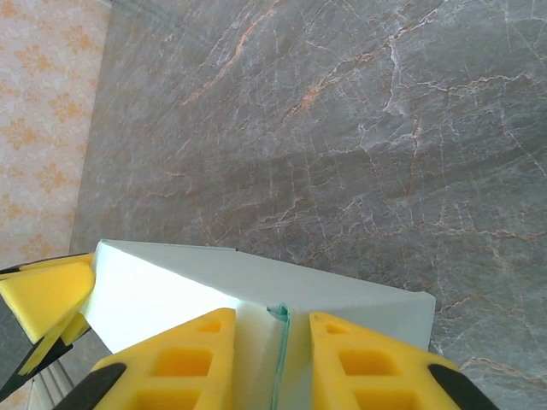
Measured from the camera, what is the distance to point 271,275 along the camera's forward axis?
5.53 inches

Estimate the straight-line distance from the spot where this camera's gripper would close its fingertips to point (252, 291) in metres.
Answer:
0.01

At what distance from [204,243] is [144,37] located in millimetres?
360

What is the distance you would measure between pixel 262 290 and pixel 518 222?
11.0 cm

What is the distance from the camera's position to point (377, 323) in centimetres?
10.9

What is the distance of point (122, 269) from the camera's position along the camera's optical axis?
0.15 m

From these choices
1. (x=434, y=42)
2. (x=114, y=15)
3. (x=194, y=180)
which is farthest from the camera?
(x=114, y=15)

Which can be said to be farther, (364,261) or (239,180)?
(239,180)

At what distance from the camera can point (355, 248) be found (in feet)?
0.62

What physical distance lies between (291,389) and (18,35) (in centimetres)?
79.1

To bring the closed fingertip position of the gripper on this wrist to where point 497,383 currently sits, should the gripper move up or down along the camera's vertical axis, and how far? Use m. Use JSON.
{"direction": "down", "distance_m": 0.038}

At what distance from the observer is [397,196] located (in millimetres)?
176

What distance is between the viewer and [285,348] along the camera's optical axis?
0.267 feet

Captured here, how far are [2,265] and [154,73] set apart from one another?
0.48m

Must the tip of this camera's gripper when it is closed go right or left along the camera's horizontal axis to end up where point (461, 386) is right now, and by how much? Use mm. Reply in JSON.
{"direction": "right", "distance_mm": 32}

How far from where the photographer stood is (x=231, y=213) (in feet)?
0.90

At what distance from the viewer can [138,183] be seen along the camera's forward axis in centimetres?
42.2

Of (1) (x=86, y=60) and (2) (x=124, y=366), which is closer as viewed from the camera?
(2) (x=124, y=366)

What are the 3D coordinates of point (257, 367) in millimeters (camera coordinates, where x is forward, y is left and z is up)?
(81, 5, -40)

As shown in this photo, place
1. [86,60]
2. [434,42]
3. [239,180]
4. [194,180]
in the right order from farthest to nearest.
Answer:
[86,60] → [194,180] → [239,180] → [434,42]

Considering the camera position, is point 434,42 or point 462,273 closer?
point 462,273

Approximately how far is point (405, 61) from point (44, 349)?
248mm

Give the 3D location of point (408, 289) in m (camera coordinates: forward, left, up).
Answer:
(0.164, -0.065, -0.043)

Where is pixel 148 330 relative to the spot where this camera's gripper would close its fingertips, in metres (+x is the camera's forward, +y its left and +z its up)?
(0.032, 0.049, -0.013)

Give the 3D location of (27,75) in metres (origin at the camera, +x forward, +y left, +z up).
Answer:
(0.619, 0.466, 0.237)

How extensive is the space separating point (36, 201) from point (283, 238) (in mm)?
622

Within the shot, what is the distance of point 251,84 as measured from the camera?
28.1 cm
